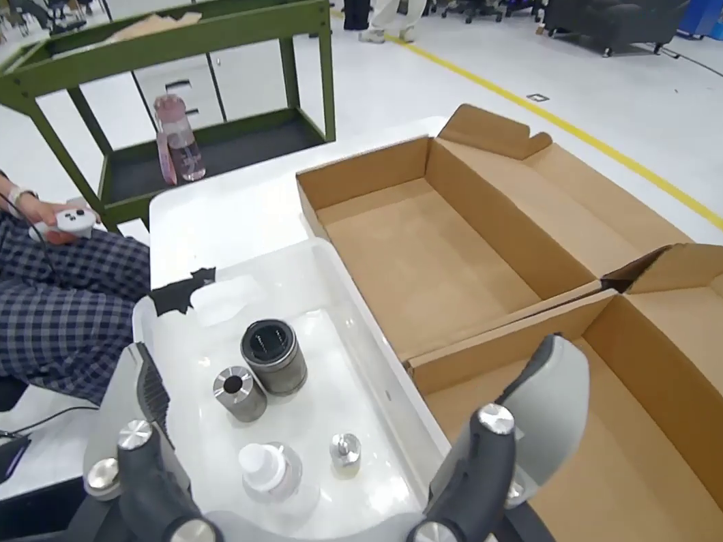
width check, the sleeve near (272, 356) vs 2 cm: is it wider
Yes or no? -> Yes.
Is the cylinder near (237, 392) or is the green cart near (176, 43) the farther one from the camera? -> The green cart.
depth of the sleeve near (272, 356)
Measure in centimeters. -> 29.2 cm.
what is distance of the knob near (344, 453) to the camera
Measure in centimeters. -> 28.4 cm.
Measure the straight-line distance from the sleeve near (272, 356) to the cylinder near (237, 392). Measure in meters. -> 0.045 m.
